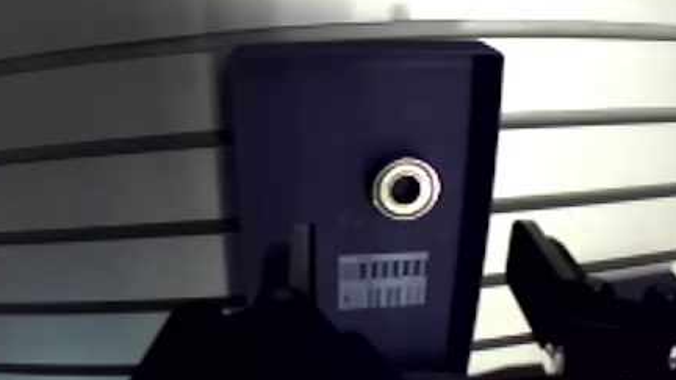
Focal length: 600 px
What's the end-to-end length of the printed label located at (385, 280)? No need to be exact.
It comes to about 5 centimetres.
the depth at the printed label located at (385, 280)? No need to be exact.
That's 33 centimetres.
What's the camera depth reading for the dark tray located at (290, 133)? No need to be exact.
Somewhere near 30 centimetres.
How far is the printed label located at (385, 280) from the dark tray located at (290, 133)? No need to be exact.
~10 centimetres
